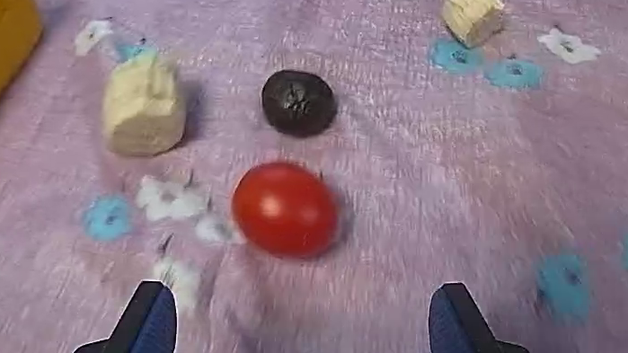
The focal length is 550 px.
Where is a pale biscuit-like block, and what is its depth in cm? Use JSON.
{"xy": [144, 108], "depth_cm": 19.0}
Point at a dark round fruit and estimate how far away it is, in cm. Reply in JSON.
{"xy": [298, 104], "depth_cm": 19.4}
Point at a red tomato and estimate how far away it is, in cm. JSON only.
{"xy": [283, 209], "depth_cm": 16.0}
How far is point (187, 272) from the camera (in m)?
0.175
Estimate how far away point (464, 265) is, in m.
0.163
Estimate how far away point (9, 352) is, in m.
0.165
